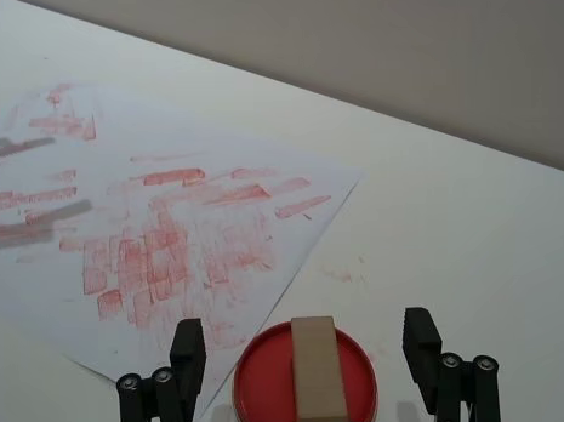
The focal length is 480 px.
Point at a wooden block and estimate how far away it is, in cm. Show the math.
Position in the image: (320, 399)
Opposite edges: (293, 372), (340, 369)
Apparent span = √((340 − 293)² + (372 − 369)²) = 47 px
Physical span ≈ 1.9 cm
Distance from the camera = focal length × physical span / apparent span = 480 × 1.9 / 47 = 19.4 cm
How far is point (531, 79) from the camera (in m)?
0.36
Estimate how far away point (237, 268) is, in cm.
28.0
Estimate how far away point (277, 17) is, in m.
0.43
